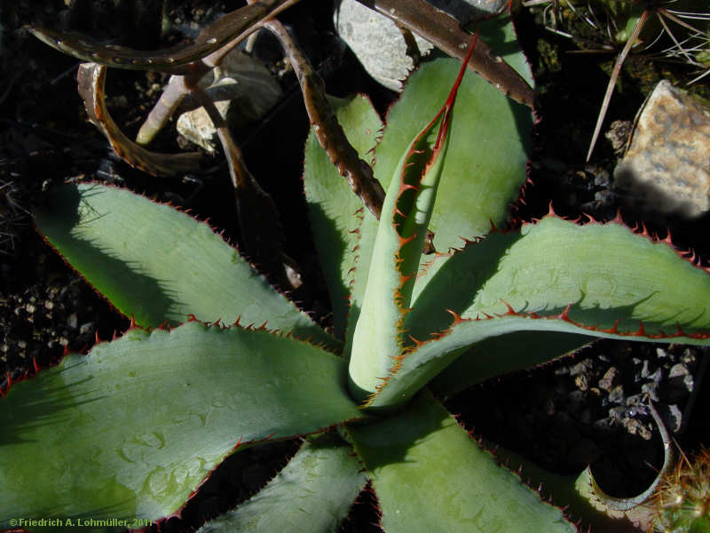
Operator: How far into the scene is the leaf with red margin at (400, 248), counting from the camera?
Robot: 39.0 centimetres
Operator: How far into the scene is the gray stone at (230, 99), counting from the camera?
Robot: 58.7 centimetres
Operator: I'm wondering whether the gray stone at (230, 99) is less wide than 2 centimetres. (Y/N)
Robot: N
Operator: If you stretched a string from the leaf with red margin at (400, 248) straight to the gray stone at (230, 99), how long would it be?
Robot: 25.1 centimetres
